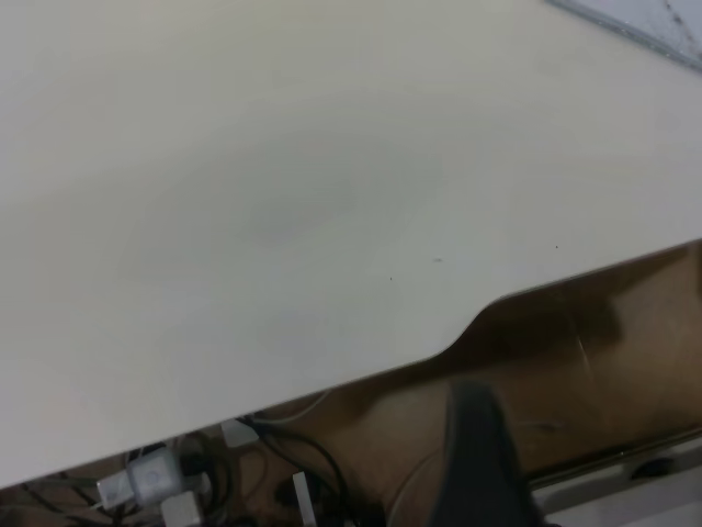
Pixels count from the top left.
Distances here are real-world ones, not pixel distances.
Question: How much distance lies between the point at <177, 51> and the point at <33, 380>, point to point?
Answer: Around 253 mm.

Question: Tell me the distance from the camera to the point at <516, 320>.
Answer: It's roughly 1289 mm from the lens.

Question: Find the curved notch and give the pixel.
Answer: <472, 318>

